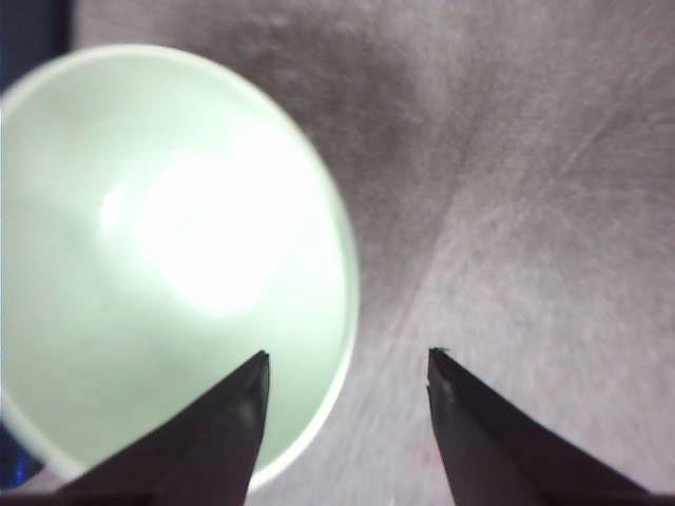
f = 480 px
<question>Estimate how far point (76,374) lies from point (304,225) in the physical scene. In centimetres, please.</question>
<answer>9.9 centimetres</answer>
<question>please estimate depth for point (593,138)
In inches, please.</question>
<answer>6.3 inches</answer>
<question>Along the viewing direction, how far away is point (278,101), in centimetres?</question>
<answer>18.1 centimetres</answer>
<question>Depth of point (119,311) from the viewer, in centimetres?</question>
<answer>19.1 centimetres</answer>
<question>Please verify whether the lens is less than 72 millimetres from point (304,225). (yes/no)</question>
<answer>no</answer>
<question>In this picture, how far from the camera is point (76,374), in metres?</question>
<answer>0.174 metres</answer>
